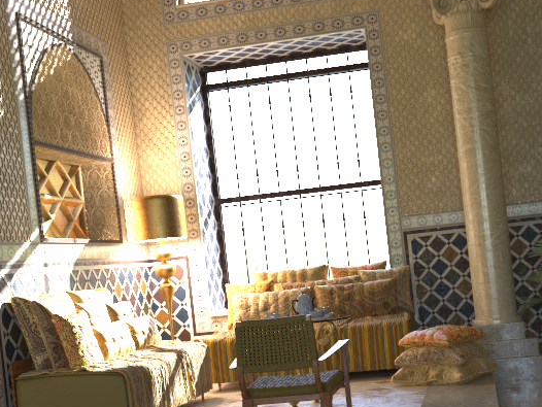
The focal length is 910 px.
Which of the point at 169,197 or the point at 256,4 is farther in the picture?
the point at 256,4

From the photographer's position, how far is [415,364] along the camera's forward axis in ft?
35.8

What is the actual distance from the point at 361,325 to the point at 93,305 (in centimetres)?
359

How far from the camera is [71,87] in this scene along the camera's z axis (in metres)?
12.2

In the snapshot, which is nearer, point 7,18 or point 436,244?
point 7,18

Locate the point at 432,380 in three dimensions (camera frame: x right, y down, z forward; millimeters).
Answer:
(1928, 2118, 10710)

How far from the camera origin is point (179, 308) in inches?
551

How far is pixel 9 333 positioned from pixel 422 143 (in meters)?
6.52

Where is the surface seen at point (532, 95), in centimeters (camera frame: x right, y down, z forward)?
(373, -155, 1300)

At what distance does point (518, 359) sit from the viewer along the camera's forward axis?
11.6 meters

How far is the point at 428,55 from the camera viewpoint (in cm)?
1335

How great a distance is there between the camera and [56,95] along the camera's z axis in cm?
1164

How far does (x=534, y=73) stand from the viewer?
13013 millimetres

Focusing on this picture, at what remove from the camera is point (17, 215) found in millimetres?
10244

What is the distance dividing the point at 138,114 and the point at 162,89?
1.77 ft

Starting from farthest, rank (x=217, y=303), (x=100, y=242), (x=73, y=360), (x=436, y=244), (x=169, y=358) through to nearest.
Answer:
(x=217, y=303), (x=436, y=244), (x=100, y=242), (x=169, y=358), (x=73, y=360)

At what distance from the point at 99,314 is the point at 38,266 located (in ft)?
2.87

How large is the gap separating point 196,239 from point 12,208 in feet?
13.7

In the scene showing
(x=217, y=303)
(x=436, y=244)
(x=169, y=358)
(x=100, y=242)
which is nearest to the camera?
(x=169, y=358)

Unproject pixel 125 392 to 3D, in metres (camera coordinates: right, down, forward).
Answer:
(-1.48, 1.92, 9.25)

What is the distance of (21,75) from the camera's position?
10.8m

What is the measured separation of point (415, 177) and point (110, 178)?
437 centimetres
